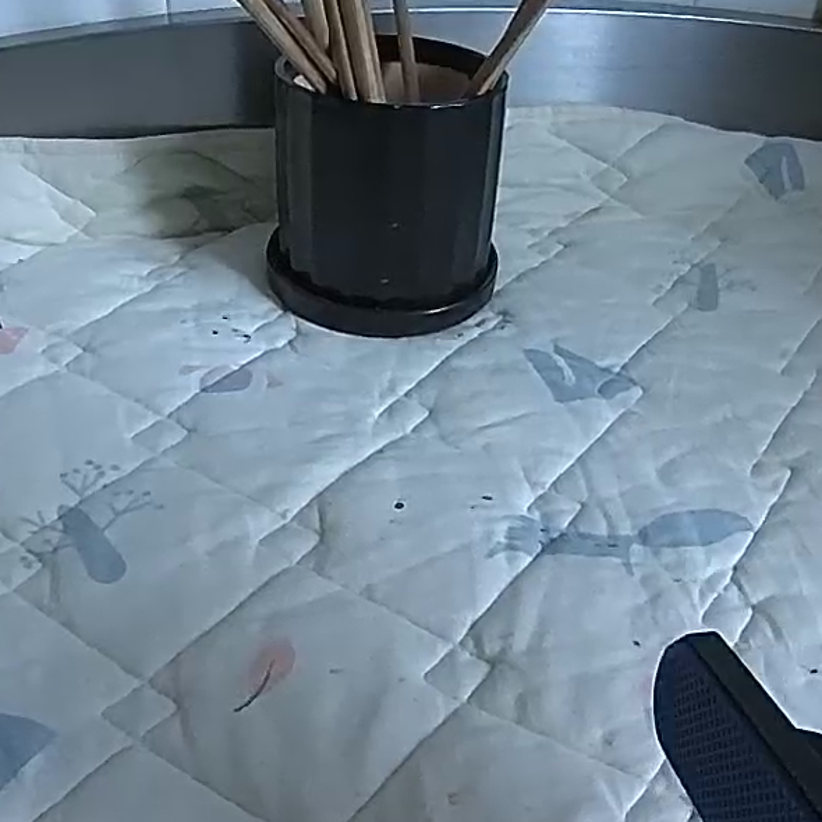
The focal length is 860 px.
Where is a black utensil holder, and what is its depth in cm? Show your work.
Pixel: (383, 233)
Edge pixels: (275, 181), (497, 192)
Apparent size = sqrt((497 - 275)^2 + (192 - 181)^2) = 222 px
Actual size ≈ 9.8 cm
Distance from the camera = focal length * actual size / apparent size = 860 * 9.8 / 222 = 38.0 cm
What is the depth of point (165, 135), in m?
0.440
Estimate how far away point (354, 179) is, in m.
0.345
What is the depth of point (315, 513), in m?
0.302
